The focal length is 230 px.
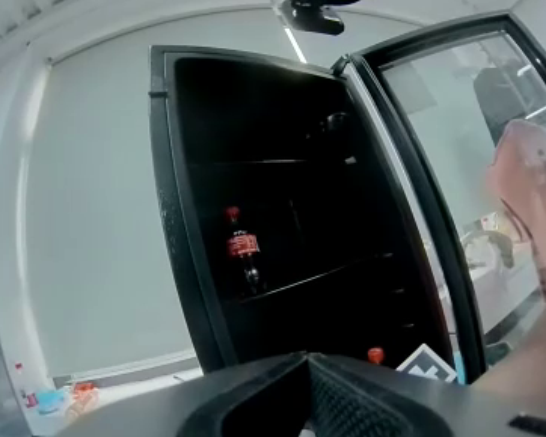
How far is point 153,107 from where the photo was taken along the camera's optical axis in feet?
0.813

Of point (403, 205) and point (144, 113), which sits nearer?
point (403, 205)

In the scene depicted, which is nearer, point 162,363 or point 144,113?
point 162,363

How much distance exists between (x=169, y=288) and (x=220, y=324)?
96.4cm

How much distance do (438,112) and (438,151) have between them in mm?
85

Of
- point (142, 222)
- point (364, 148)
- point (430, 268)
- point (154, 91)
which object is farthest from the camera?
point (142, 222)

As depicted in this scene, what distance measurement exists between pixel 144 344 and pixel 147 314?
0.481ft

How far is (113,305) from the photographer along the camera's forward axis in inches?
38.46

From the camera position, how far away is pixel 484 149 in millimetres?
363

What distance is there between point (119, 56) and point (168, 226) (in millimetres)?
1971

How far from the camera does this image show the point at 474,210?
1.223ft

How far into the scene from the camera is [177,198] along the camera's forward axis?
0.223 meters

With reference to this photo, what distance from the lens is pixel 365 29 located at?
64.60 inches

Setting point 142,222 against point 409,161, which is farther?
point 142,222

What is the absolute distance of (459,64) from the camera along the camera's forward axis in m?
0.338

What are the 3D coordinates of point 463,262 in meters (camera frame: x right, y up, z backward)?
(0.319, -0.072, -0.302)

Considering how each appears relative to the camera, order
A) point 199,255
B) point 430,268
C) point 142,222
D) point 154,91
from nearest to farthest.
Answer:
point 199,255
point 154,91
point 430,268
point 142,222

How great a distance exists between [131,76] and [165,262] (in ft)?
4.207

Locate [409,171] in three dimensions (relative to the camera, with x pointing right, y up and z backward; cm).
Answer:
(23.8, 8.8, -35.8)

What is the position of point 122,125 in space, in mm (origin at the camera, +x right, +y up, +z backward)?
(-900, 557, -1222)

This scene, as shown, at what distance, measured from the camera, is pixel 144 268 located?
40.79 inches

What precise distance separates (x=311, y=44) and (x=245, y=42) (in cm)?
49.2

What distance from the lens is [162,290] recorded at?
1.017 meters
